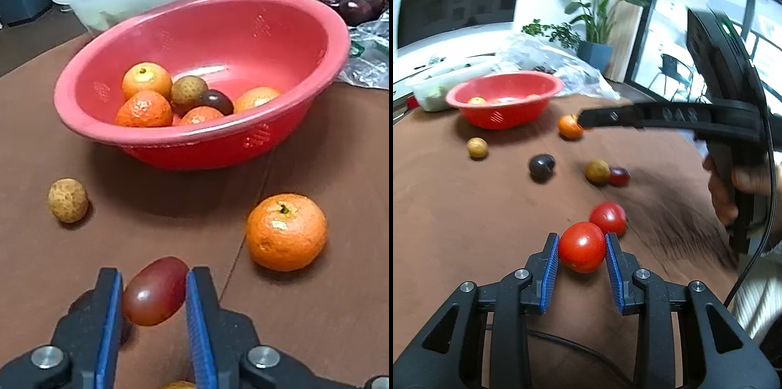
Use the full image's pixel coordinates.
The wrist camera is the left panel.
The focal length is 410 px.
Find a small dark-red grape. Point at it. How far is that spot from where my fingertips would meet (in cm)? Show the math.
Where the fingertips would meet: at (156, 288), depth ≈ 12.9 cm
Small dark-red grape: at (155, 291), depth ≈ 12.4 cm
Ahead = object depth - fingertip depth = 12.4 - 12.9 = -0.5 cm
Right of the fingertips ≈ 0.0 cm
Down from the fingertips ≈ -0.1 cm
Straight-line distance = sqrt(ahead^2 + right^2 + down^2) = sqrt((-0.5)^2 + 0.0^2 + (-0.1)^2) = 0.5 cm
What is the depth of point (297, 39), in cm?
27.1
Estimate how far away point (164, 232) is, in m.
0.225
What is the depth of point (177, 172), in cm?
25.8
